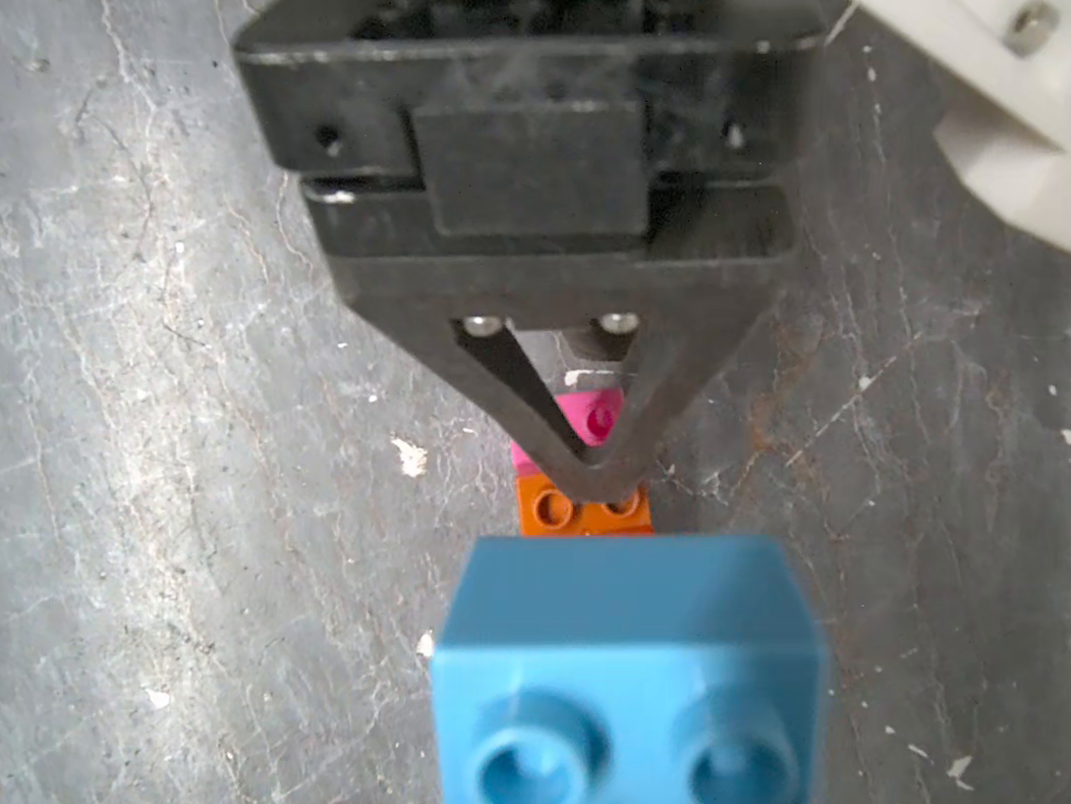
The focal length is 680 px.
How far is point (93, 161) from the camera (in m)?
0.18
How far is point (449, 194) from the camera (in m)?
0.09
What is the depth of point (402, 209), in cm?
9.0
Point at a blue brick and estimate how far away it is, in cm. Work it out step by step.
Position in the image: (633, 656)
Edge pixels: (440, 767), (817, 762)
Size in pixels = sqrt((817 - 440)^2 + (767 - 762)^2) = 377 px
Physical size: about 3.3 cm
Depth = focal length * physical size / size in pixels = 680 * 3.3 / 377 = 6.0 cm
